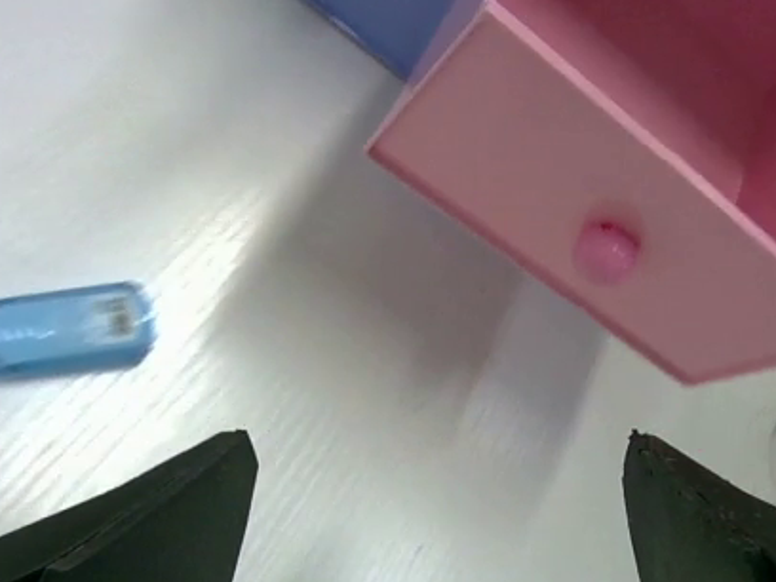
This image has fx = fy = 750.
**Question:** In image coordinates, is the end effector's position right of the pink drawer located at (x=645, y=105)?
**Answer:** Nope.

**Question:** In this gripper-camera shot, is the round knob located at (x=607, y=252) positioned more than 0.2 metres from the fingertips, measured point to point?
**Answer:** Nope.

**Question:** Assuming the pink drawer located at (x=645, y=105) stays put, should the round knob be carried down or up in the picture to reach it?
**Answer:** Up.

